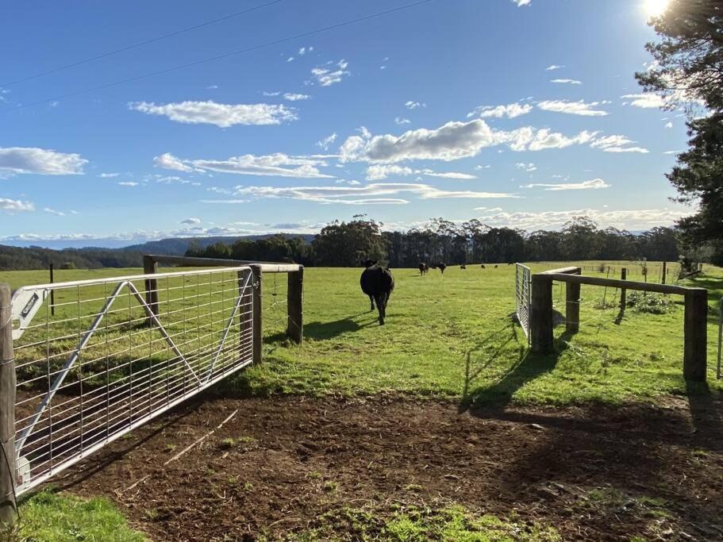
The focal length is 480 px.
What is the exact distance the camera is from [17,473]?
9.39ft

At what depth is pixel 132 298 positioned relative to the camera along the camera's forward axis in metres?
14.7

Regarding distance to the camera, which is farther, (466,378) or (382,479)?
(466,378)

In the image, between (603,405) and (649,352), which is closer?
(603,405)

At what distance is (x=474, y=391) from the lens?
5.88 m

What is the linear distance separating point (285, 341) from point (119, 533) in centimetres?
543

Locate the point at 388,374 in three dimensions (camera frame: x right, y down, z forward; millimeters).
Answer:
(369, 1420, 6574)

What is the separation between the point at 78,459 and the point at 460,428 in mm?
3313

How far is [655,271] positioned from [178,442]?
42496mm

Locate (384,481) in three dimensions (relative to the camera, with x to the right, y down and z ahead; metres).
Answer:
(0.18, 1.61, 3.69)

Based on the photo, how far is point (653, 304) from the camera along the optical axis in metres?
13.7

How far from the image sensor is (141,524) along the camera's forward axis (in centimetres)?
315

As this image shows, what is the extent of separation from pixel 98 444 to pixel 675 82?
58.7ft

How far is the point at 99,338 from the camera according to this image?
805cm

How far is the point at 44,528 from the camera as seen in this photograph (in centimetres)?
282

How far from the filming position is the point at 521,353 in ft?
25.3

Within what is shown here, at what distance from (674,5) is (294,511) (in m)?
11.9

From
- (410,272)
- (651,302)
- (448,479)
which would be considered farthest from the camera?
(410,272)

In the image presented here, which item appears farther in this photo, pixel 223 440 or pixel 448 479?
pixel 223 440

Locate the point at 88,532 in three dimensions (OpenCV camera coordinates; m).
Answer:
(-1.63, 1.56, 2.87)

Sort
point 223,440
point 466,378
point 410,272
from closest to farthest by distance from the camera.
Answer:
1. point 223,440
2. point 466,378
3. point 410,272

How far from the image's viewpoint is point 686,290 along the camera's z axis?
6.08m

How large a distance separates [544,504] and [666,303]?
1309 centimetres
